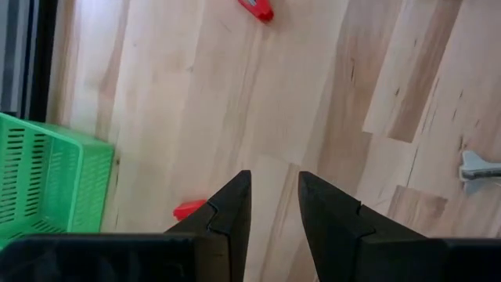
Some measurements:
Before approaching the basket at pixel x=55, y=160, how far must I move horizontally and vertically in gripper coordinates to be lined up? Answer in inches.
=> Left 10.3in, down 2.9in
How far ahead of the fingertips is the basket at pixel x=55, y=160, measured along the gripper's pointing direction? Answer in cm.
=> Approx. 19.5cm
